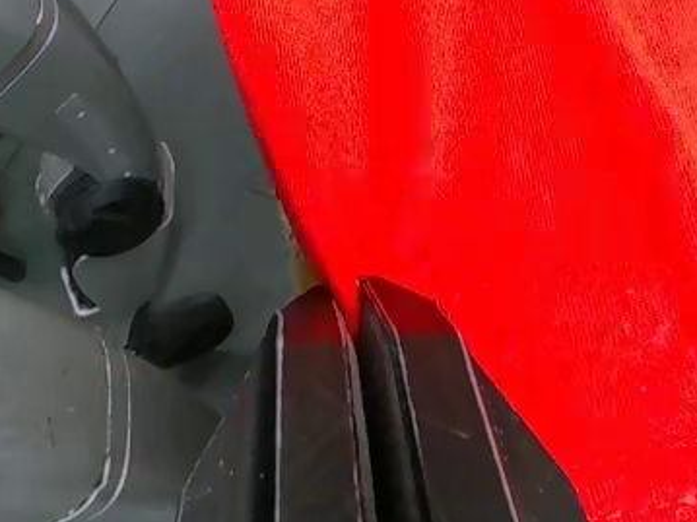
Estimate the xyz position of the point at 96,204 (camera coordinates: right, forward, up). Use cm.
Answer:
(-19.7, 58.4, 4.4)

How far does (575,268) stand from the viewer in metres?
0.11

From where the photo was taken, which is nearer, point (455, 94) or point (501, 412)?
point (501, 412)

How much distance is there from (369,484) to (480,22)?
0.08 meters

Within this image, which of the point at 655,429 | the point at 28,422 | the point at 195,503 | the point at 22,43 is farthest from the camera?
the point at 22,43

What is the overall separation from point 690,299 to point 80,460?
257mm

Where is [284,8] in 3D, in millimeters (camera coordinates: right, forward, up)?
(-9, 108, 37)

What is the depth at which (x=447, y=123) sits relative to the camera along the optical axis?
0.11 m

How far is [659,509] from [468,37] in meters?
0.07

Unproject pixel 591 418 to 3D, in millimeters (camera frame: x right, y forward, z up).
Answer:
(31, 100, -20)

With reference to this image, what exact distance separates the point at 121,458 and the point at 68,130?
0.860 ft

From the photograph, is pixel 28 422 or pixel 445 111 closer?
pixel 445 111

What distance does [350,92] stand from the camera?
0.351 ft

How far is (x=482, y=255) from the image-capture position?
107 millimetres

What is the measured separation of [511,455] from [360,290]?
0.100 feet

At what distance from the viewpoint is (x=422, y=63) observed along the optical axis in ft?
0.36

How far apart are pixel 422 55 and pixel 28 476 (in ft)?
0.78

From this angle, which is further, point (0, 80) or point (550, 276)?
point (0, 80)

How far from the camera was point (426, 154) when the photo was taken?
11.1 centimetres

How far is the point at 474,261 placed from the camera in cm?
10.7

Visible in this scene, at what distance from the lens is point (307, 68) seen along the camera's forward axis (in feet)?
0.35

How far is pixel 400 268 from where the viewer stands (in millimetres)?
103

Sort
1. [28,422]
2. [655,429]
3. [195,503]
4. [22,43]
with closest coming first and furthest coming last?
[195,503] < [655,429] < [28,422] < [22,43]
